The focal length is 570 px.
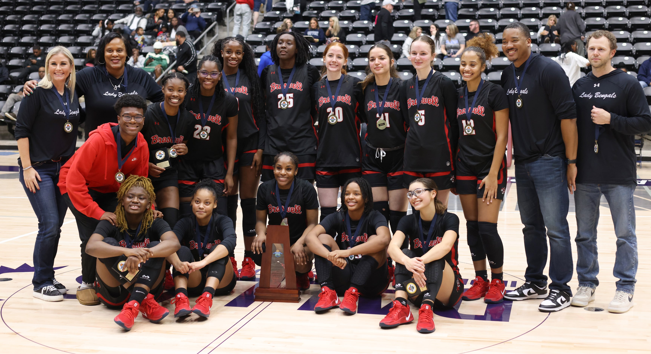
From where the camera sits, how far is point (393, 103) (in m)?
4.03

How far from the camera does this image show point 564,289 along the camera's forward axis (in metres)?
3.74

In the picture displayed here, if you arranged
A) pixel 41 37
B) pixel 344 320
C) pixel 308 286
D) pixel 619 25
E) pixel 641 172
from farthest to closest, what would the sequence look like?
pixel 41 37
pixel 619 25
pixel 641 172
pixel 308 286
pixel 344 320

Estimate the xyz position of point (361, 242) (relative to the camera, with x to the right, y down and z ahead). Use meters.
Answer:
(0.25, 0.45, 3.93)

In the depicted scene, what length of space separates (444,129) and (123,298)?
2412mm

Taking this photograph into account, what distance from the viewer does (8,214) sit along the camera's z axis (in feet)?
22.5

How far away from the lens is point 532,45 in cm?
1110

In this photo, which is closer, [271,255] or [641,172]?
[271,255]

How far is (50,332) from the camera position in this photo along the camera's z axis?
3322 millimetres

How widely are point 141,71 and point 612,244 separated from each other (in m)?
4.50

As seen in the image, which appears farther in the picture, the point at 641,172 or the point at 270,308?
the point at 641,172

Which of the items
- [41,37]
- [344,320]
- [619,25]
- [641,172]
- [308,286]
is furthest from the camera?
[41,37]

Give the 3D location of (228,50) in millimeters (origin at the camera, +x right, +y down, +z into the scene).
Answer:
(-740, -967, 4336)

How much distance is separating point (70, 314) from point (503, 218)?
15.6ft

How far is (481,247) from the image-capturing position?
394cm

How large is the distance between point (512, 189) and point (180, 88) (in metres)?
5.94

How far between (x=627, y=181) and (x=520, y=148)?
2.15 ft

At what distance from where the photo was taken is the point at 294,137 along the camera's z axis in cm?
425

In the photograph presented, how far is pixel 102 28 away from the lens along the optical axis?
532 inches

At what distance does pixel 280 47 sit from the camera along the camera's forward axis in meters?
4.28

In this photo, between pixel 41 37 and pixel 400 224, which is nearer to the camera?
pixel 400 224

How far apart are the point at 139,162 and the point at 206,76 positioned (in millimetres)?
781

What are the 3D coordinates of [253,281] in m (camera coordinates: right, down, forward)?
(-0.56, 0.82, 4.44)
